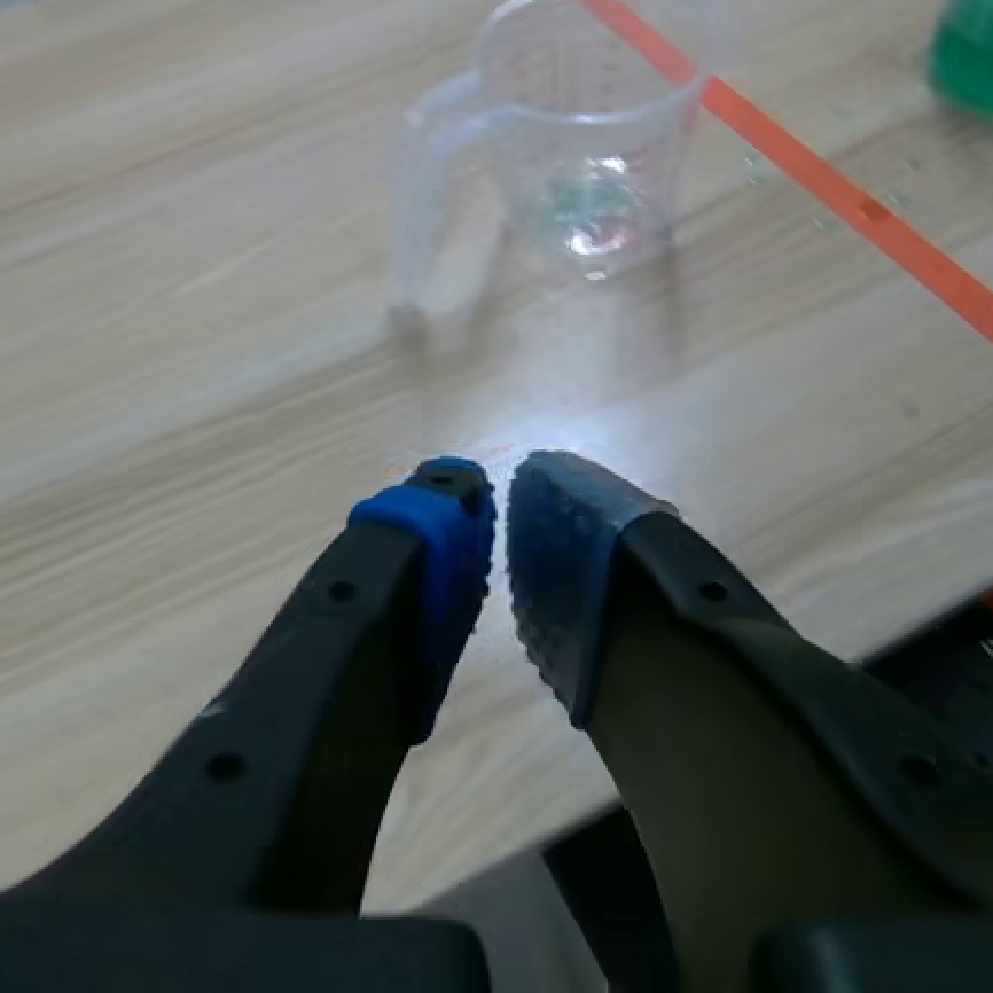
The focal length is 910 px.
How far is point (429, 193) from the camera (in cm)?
35.4
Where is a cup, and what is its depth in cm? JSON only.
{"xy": [583, 122], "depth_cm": 31.5}
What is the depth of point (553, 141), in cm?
32.6
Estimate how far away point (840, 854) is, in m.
0.066
